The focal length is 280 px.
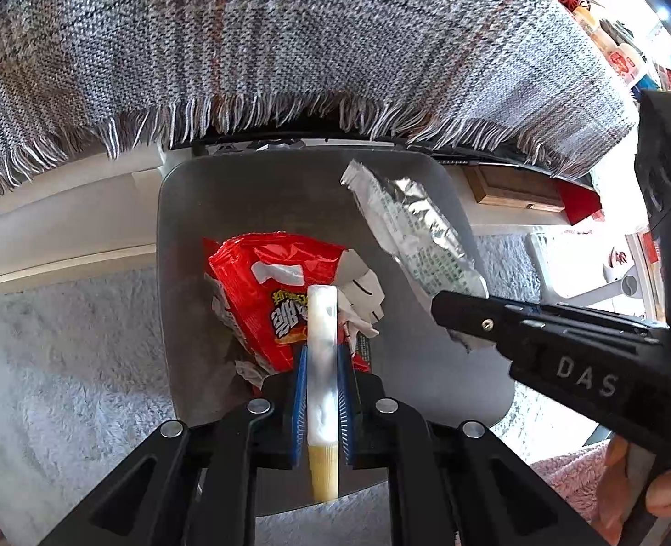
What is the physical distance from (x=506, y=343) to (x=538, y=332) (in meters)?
0.017

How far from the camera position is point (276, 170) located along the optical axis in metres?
0.159

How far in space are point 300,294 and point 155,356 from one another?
247 mm

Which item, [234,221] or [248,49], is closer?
[248,49]

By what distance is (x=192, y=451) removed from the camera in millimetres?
58

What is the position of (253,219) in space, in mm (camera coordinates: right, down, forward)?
(-49, -32, 163)

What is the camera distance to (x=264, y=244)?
16.1 cm

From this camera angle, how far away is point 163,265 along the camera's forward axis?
0.394ft

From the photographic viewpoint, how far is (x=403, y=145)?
18.1cm

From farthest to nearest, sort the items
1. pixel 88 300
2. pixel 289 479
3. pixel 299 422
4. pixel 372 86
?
1. pixel 88 300
2. pixel 372 86
3. pixel 289 479
4. pixel 299 422

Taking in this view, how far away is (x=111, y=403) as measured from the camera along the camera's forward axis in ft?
0.832

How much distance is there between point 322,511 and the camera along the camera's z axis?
284mm

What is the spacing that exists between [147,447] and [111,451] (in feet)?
1.189

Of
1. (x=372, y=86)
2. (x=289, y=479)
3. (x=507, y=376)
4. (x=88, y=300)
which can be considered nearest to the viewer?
(x=289, y=479)

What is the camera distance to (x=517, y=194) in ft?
1.545

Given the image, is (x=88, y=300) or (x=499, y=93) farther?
(x=88, y=300)

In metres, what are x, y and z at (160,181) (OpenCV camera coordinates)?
(-0.140, -0.075, 0.187)

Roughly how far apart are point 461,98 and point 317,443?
19.8 centimetres

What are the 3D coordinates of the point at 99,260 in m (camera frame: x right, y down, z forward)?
(-0.290, -0.019, 0.260)

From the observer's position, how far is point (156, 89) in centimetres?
9.1

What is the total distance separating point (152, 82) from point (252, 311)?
5.96 inches

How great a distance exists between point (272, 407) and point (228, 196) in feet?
0.398

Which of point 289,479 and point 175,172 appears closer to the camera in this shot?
point 289,479
